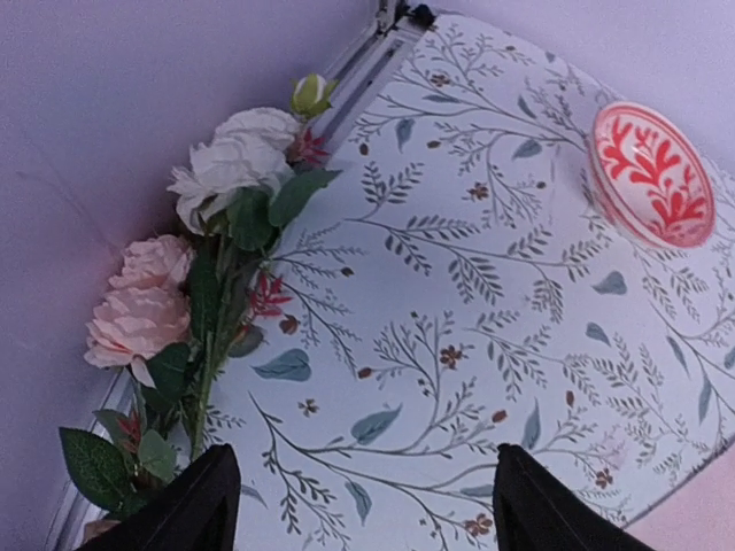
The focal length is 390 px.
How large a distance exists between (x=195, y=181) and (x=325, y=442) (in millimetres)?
163

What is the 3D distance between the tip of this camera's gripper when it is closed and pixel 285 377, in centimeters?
13.2

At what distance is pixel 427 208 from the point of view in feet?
0.829

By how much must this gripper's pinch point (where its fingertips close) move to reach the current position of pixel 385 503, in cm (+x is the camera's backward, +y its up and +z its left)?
(-10.2, -8.0, -1.2)

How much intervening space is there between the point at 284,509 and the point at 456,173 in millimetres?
241

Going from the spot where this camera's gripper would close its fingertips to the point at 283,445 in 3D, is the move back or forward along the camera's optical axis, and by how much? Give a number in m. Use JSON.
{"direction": "forward", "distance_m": 0.111}

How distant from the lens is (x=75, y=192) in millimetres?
152

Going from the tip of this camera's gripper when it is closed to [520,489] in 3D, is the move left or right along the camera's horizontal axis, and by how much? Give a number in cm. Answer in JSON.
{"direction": "right", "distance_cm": 3.6}

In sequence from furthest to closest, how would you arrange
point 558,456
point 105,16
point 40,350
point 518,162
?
point 518,162
point 558,456
point 40,350
point 105,16

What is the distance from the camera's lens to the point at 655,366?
0.221 metres

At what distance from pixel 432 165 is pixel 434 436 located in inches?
6.96

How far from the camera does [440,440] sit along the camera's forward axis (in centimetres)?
20.7

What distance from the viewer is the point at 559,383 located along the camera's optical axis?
218mm

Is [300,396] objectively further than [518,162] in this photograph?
No

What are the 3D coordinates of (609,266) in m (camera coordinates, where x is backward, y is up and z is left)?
(-0.244, 0.002, -0.176)

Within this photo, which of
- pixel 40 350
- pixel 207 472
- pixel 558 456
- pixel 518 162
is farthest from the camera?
pixel 518 162

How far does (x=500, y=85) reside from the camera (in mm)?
292

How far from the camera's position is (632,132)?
23.9 cm

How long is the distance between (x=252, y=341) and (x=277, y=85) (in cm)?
18.9

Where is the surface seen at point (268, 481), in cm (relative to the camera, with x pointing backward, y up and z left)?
(-19.7, -12.1, 5.5)

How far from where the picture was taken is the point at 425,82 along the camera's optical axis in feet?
0.949

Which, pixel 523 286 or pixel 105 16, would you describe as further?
pixel 523 286

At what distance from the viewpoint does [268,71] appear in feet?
0.825

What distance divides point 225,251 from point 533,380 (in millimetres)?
201

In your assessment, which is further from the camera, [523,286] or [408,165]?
[408,165]

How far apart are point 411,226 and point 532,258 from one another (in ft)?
0.275

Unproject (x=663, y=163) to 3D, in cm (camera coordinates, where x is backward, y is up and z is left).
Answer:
(-23.7, 8.3, -23.4)
